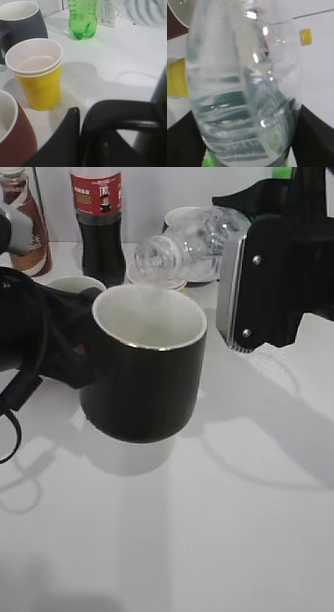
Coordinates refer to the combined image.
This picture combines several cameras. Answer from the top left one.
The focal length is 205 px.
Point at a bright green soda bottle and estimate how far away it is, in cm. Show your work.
Position in the image: (81, 4)
Endpoints: (68, 7), (96, 7)
Size in pixels = 96 - 68 = 28 px
Physical size ~ 5.5 cm
Distance from the camera = focal length * physical size / size in pixels = 205 * 5.5 / 28 = 40.3 cm
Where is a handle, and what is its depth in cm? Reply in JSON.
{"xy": [122, 115], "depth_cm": 8.0}
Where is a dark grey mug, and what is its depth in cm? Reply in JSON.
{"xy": [17, 22], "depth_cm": 34.8}
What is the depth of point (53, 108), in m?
0.296
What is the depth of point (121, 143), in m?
0.080
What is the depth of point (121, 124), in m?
0.079
